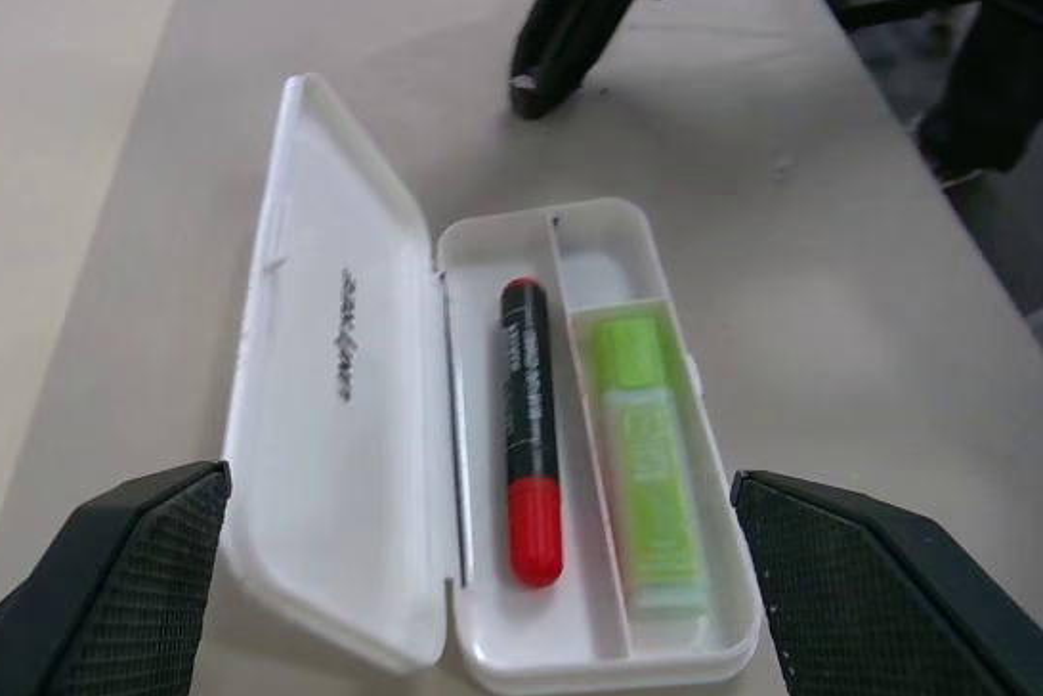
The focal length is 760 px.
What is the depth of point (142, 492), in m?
0.083
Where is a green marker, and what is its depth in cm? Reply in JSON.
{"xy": [646, 461], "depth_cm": 23.9}
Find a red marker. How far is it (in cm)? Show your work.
Location: (526, 442)
Endpoints: (505, 435), (555, 432)
Apparent span = sqrt((555 - 505)^2 + (435 - 432)^2) = 50 px
Real span: about 1.6 cm
Depth = focal length * real span / apparent span = 760 * 1.6 / 50 = 24.3 cm
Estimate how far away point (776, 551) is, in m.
0.092
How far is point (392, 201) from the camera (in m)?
0.290
